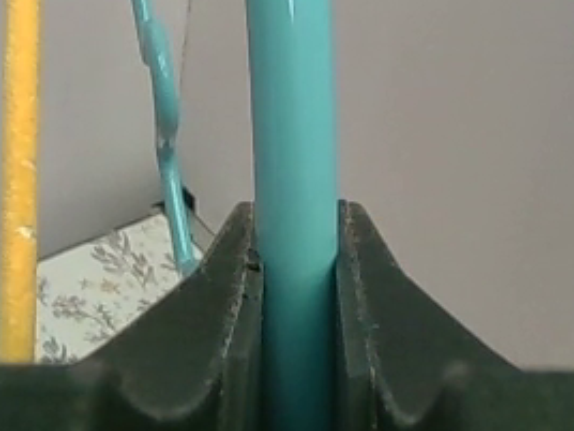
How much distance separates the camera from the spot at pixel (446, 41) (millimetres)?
Roughly 490 mm from the viewpoint.
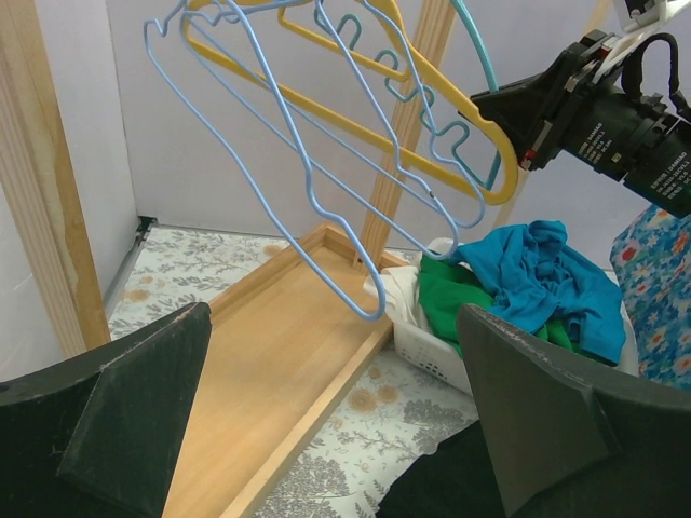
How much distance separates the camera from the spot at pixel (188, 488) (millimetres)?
Roughly 469 mm from the viewpoint.
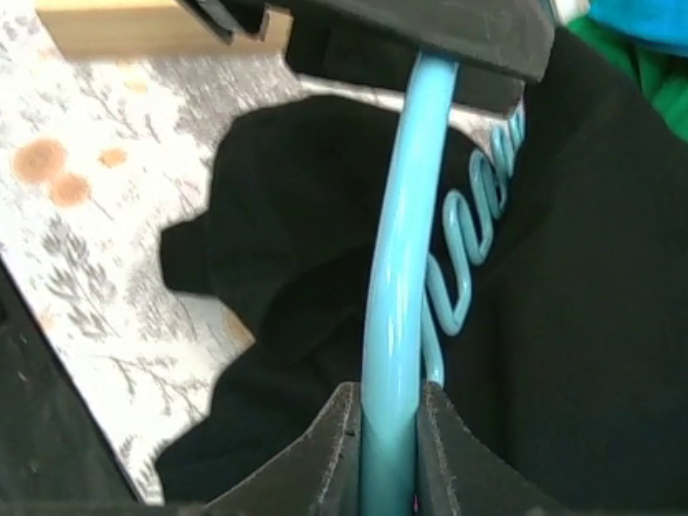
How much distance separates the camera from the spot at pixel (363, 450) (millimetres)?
Roughly 124 mm from the viewpoint.
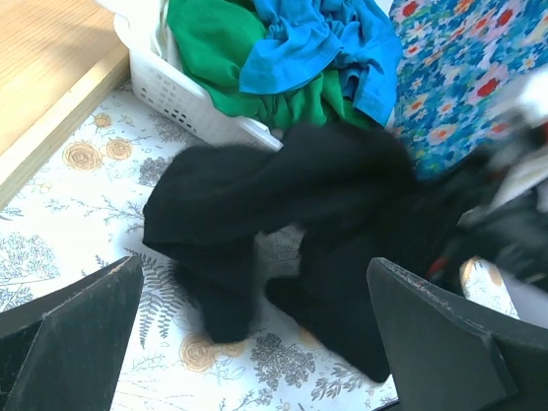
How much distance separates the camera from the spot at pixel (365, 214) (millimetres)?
Roughly 327 mm from the viewpoint.
